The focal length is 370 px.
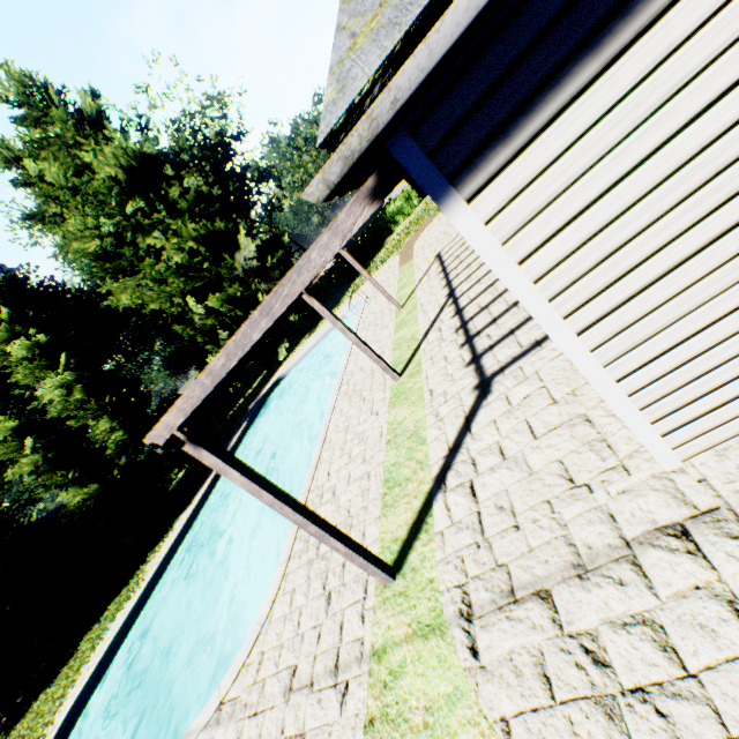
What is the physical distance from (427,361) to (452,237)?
8.27 meters

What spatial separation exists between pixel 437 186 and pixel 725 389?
2484 mm

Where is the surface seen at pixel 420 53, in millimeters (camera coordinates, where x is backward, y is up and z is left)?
(-1525, 1304, -212)

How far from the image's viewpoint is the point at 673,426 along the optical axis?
279cm

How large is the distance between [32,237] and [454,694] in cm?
5782

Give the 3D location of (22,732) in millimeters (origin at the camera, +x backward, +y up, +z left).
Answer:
(-12344, -12132, 11592)

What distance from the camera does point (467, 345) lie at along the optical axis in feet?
23.4

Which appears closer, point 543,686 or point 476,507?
point 543,686

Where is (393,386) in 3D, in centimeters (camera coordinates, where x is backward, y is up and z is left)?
(-861, -39, -55)

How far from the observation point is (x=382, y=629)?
4.06 m

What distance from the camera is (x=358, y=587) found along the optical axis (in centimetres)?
482

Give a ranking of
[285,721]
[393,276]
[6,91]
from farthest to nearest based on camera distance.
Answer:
[6,91] → [393,276] → [285,721]

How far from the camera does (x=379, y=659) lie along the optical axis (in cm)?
384

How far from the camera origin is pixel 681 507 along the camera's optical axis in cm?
274

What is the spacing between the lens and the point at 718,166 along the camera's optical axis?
1988 mm

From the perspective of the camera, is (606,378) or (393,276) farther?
(393,276)

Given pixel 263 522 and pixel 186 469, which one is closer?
pixel 263 522

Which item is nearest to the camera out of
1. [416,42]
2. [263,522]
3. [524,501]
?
[416,42]

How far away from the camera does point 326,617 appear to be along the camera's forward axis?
4898mm

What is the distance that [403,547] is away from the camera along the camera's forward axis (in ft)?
15.4

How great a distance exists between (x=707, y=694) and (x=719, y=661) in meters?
0.19

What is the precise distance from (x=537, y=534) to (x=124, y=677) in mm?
14834

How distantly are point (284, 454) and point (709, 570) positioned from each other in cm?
1924
